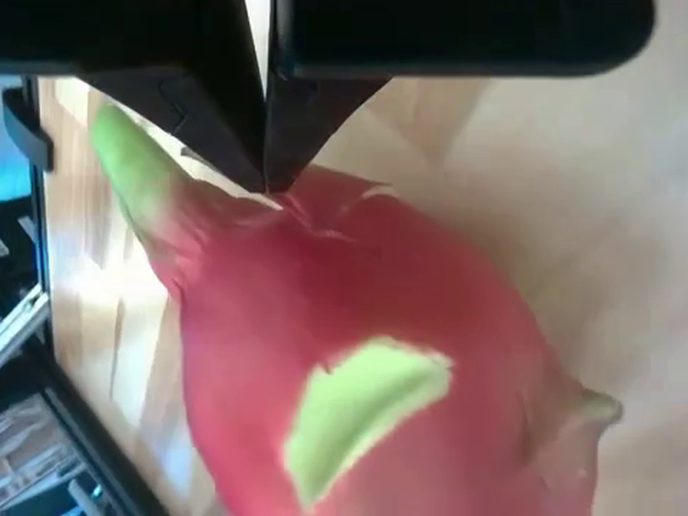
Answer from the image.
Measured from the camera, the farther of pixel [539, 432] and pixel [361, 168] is pixel [361, 168].
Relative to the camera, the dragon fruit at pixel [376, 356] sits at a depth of 96 mm.
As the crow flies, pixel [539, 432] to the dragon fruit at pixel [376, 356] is 37 mm.
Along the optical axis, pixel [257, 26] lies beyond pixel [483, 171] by 24 mm.
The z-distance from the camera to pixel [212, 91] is 63 mm.
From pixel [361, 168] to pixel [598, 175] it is 67 mm.
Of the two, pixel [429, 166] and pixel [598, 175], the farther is pixel [429, 166].
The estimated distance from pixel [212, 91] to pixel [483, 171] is 87 mm.
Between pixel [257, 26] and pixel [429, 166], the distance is 76 mm.
